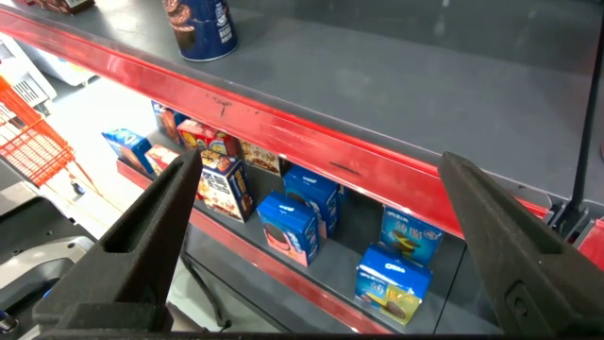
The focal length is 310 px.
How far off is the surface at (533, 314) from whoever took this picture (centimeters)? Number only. 7.3
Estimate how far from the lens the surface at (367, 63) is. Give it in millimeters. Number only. 295
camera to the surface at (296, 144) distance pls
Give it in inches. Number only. 10.6
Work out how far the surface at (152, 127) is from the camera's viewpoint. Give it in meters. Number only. 0.949
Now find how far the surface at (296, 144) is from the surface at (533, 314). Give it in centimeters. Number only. 21.2
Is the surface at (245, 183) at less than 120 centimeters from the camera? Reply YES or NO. YES.
